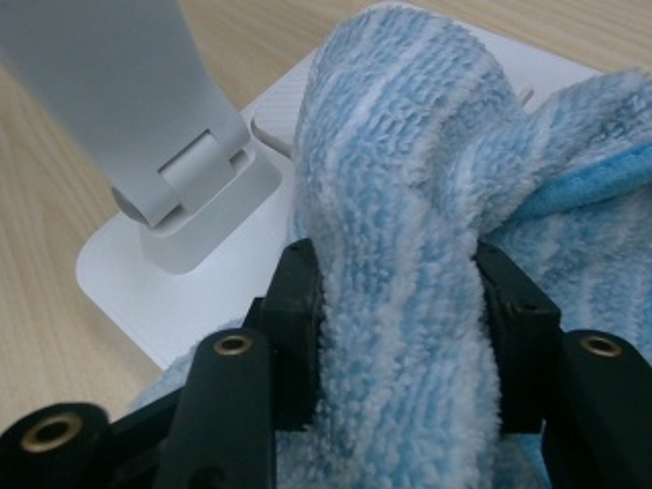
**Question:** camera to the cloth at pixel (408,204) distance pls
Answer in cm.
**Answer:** Approx. 7.2 centimeters.

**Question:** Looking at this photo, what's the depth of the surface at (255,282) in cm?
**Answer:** Approx. 14.5 centimeters.

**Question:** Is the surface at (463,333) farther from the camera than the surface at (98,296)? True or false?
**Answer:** False.

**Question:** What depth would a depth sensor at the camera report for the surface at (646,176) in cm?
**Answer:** Approx. 7.3 centimeters.

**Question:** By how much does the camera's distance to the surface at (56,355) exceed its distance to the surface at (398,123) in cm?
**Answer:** Approx. 6.6 centimeters.

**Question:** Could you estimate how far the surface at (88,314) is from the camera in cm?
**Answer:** Approx. 14.9 centimeters.

